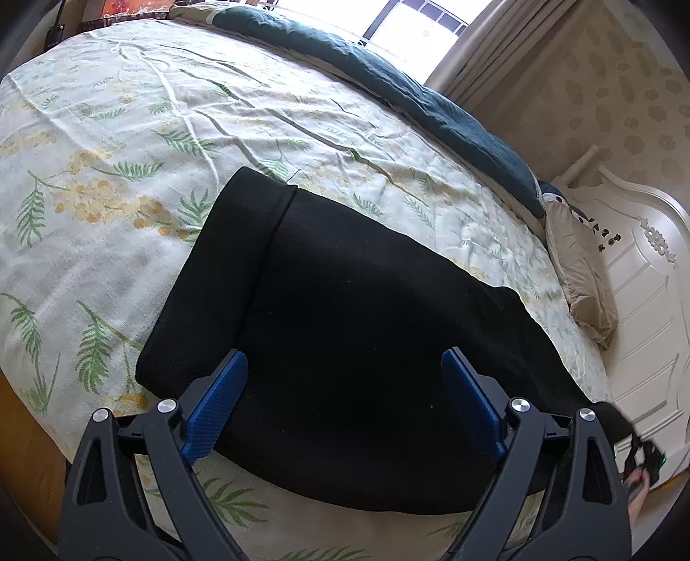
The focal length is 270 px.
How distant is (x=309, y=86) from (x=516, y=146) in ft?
4.89

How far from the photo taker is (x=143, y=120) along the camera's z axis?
0.526 feet

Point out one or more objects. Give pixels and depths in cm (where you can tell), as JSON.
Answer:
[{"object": "white headboard", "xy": [647, 302]}, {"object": "floral bedsheet", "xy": [130, 151]}, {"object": "beige pillow", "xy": [578, 268]}, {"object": "dark green blanket", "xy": [410, 86], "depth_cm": 61.7}]

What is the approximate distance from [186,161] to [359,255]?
0.15m

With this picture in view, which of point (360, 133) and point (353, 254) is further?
point (360, 133)

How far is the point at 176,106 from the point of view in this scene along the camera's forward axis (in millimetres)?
194

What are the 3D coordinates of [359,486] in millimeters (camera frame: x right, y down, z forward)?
(7, 96, 96)

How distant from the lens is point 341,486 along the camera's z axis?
93 millimetres

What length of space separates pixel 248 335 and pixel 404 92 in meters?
0.76

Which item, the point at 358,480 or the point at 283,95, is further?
the point at 283,95

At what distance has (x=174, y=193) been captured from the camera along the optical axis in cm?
14.7

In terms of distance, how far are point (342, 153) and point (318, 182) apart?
0.284 ft

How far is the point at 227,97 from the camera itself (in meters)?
0.25

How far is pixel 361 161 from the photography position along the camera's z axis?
1.004 ft

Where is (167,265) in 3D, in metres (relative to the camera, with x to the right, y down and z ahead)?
(-0.098, -0.008, 0.124)

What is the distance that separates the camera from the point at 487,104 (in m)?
1.14

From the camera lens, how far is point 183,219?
143mm

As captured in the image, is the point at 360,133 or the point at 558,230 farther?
the point at 558,230
